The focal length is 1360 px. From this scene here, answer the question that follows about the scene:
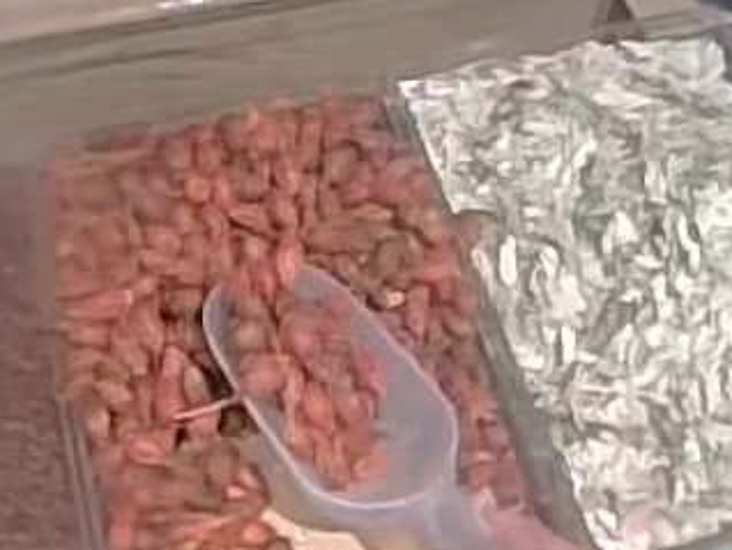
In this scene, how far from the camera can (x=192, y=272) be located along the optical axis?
2.066 ft

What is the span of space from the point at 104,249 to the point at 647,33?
1.129ft

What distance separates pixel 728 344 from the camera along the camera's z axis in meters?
0.616

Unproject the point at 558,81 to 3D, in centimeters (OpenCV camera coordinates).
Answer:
(10.0, -10.0, 70.5)

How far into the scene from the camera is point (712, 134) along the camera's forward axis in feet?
2.258

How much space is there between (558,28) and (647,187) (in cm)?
18.4

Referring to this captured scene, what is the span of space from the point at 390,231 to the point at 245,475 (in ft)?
0.458

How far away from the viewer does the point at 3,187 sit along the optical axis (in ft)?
2.265

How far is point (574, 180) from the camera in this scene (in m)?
0.667

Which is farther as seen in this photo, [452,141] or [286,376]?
[452,141]

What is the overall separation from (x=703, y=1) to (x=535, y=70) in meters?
0.133

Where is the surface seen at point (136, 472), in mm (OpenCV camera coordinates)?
(-102, 88, 611)

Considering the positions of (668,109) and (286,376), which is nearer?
(286,376)

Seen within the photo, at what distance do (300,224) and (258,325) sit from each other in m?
0.090

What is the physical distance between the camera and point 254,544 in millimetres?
606

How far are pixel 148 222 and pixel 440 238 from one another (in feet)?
0.471

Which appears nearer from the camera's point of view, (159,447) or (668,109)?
(159,447)

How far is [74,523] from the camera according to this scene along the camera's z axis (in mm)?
592

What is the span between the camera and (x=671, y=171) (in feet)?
2.128

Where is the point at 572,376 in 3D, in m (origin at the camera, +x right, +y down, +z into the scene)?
(0.094, 0.046, 0.633)

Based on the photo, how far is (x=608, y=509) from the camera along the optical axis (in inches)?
23.85
